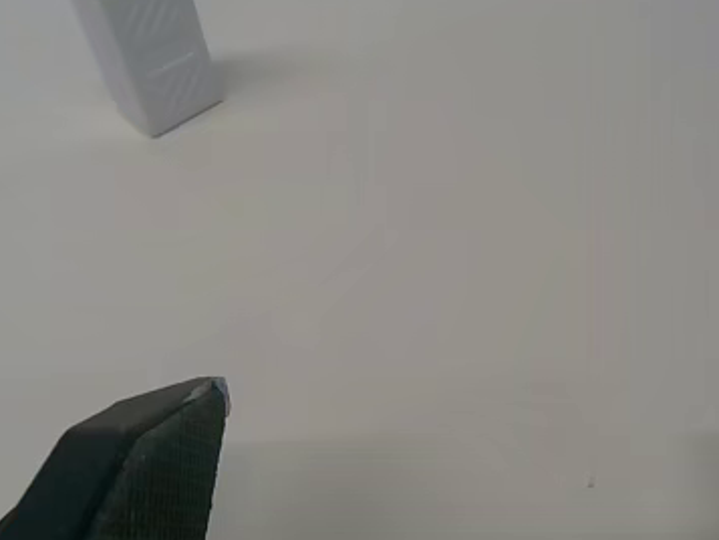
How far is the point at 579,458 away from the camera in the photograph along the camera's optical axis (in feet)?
0.385

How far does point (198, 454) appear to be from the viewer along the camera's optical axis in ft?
0.292

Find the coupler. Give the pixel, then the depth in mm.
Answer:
[146, 35], 177 mm

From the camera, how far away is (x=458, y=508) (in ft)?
0.371

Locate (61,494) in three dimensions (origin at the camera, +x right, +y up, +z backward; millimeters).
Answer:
(-25, -19, -68)

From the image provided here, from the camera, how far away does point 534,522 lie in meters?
0.111

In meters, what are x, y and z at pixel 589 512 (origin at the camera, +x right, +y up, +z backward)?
(0.033, -0.035, -0.111)

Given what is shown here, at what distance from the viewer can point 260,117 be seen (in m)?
0.192

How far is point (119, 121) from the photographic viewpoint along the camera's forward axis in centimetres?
19.6

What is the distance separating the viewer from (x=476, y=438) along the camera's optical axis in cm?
12.2

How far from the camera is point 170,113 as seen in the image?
0.190m
